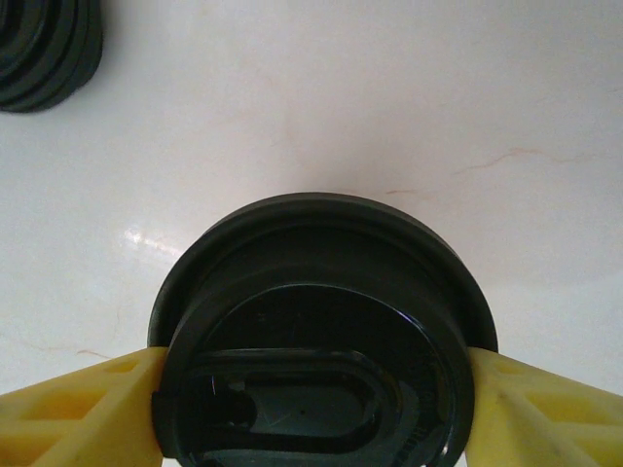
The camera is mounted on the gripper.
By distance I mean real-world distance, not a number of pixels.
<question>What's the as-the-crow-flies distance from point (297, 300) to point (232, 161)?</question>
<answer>Roughly 5 in in a straight line.</answer>
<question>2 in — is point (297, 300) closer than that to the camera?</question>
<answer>no</answer>
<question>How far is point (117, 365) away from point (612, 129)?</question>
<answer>That's roughly 8 in.</answer>
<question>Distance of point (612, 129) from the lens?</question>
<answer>7 in from the camera.</answer>
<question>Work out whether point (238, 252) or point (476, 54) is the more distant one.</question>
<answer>Looks like point (476, 54).</answer>
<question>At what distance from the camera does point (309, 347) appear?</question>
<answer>It's about 3 in away.</answer>
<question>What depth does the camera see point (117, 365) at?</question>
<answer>The depth is 3 in.</answer>
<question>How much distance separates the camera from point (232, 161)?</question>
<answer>Its depth is about 8 in.</answer>
